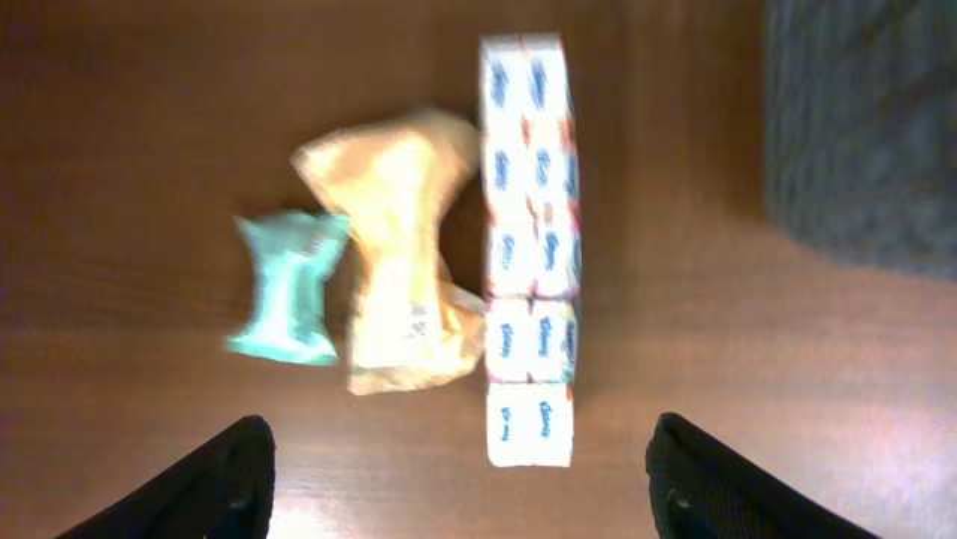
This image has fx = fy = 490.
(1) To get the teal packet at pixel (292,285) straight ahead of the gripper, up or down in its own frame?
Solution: It's down in the gripper's frame.
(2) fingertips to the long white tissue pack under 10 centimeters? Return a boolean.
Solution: false
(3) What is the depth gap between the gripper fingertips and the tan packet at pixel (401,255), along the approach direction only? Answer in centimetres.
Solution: Something like 27 centimeters.
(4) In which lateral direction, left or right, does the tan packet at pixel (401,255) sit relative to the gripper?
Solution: Left, judging by the image.
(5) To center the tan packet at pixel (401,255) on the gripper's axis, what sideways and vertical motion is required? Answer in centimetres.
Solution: It's 6 centimeters left and 8 centimeters down.
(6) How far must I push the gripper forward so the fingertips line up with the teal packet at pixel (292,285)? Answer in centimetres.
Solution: That'd be 26 centimeters.
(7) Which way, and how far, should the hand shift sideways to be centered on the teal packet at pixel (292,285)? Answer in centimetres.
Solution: Approximately 14 centimeters left.
